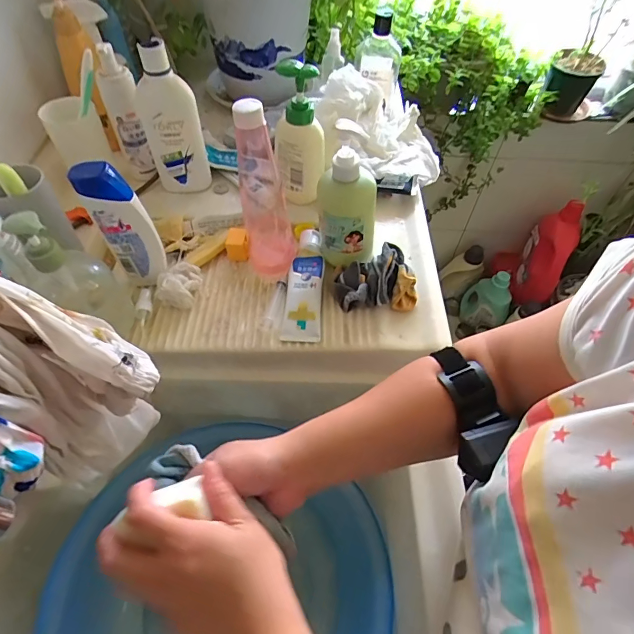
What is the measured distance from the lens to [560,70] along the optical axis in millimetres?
1156

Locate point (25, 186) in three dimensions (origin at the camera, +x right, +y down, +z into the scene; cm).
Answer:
(-31.5, -14.0, 43.7)

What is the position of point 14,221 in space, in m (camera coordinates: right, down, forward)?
(-0.272, -0.086, 0.363)

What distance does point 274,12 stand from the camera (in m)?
0.652

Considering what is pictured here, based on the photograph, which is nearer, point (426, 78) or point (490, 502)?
point (490, 502)

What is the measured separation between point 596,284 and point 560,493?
13.8 cm

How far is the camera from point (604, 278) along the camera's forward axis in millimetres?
263

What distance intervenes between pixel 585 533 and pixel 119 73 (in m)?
0.669

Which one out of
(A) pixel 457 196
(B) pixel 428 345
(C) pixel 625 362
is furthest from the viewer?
(A) pixel 457 196

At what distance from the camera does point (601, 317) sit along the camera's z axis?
0.244 metres

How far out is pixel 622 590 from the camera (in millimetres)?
185

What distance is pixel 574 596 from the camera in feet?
0.647

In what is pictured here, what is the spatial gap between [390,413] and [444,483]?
0.402 feet

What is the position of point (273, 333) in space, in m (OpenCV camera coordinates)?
(-0.052, 0.020, 0.485)

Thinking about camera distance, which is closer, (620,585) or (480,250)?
(620,585)

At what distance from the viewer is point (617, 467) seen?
19.5 cm

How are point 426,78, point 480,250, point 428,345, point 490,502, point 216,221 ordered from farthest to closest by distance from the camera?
1. point 480,250
2. point 426,78
3. point 216,221
4. point 428,345
5. point 490,502

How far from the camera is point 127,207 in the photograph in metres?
0.443

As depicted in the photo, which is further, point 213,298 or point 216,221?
point 216,221

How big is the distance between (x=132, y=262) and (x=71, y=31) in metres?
0.342

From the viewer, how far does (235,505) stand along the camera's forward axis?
294 millimetres

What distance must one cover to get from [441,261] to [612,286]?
63.67 inches

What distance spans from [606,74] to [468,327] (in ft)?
3.151
